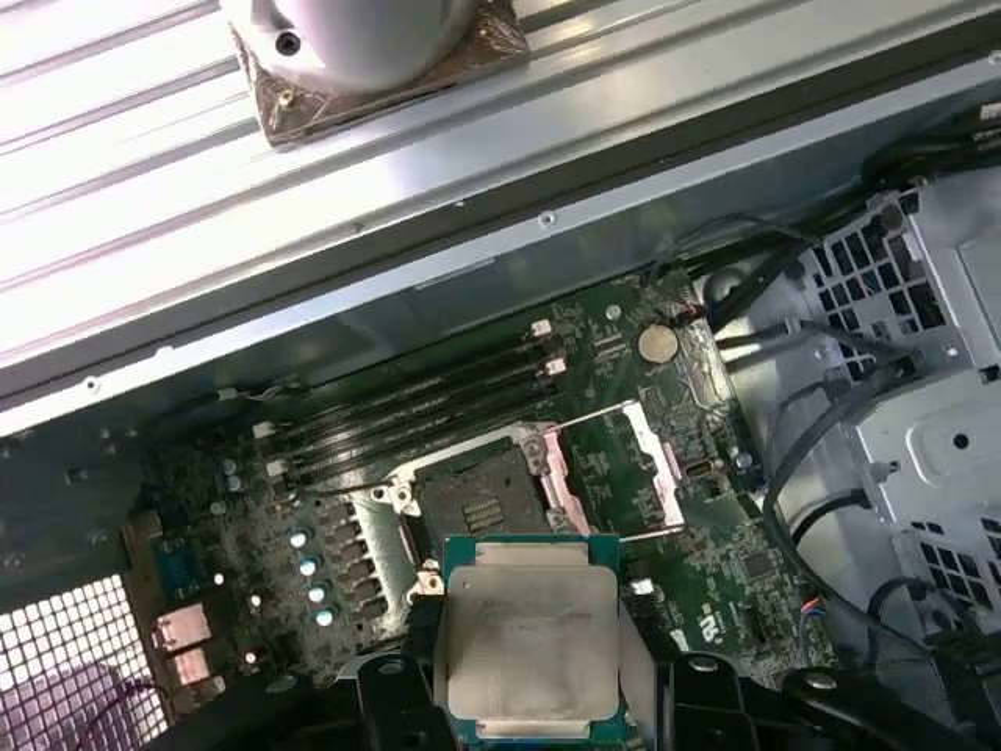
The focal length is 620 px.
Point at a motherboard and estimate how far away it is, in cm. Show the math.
Location: (287, 532)
Opposite edges: (156, 651), (757, 462)
Size in the image = sqrt((757 - 156)^2 + (651 - 462)^2) = 630 px
True size ≈ 30.5 cm
Distance from the camera = focal length * true size / size in the image = 620 * 30.5 / 630 = 30.0 cm
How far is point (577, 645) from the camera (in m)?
0.15
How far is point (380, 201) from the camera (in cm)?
35.9
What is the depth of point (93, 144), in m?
0.36
